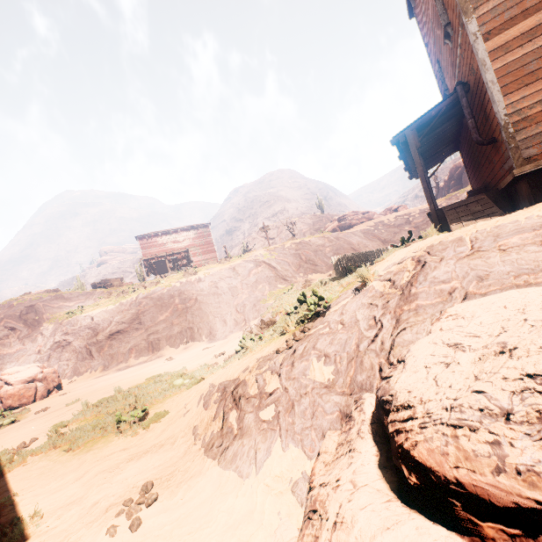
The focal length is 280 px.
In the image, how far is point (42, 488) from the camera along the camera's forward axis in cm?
492

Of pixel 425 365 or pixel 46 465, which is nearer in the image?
pixel 425 365

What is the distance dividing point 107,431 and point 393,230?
3328 cm

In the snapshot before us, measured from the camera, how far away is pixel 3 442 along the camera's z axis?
849 centimetres

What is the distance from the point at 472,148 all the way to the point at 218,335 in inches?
678

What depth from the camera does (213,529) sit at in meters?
2.96

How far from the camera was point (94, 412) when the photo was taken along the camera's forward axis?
874cm

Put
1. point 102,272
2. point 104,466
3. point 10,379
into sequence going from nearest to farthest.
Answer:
point 104,466, point 10,379, point 102,272

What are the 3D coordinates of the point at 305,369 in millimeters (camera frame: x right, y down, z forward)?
(518, 1489, 4228)

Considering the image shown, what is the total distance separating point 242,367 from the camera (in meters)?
6.05

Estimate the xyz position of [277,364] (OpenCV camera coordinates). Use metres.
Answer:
(0.11, 1.66, 4.94)

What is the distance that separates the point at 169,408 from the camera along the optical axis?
7.11 meters

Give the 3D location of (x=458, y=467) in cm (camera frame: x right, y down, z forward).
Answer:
(93, 98, 139)

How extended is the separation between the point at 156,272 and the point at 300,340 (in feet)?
122

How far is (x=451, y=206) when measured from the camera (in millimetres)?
8498

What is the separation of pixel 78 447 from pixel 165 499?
13.3 ft

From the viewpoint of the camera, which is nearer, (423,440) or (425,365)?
(423,440)

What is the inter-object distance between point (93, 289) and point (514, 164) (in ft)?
118

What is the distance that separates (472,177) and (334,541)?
14.7 m

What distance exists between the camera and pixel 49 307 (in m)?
26.9

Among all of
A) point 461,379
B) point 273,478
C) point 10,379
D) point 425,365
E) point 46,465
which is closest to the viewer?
point 461,379

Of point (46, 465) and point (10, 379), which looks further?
point (10, 379)

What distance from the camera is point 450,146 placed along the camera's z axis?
501 inches
